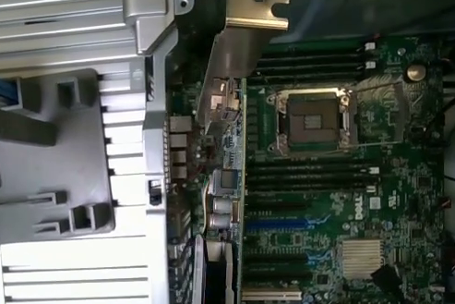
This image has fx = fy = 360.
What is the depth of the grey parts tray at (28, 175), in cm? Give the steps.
True size ≈ 17.0 cm
Edges: (17, 105), (34, 239)
Apparent size = sqrt((34 - 17)^2 + (239 - 105)^2) = 135 px
Distance from the camera = focal length * true size / apparent size = 360 * 17.0 / 135 = 45.3 cm
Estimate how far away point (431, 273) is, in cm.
40.7
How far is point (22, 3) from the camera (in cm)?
46.5
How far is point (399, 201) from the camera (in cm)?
40.8
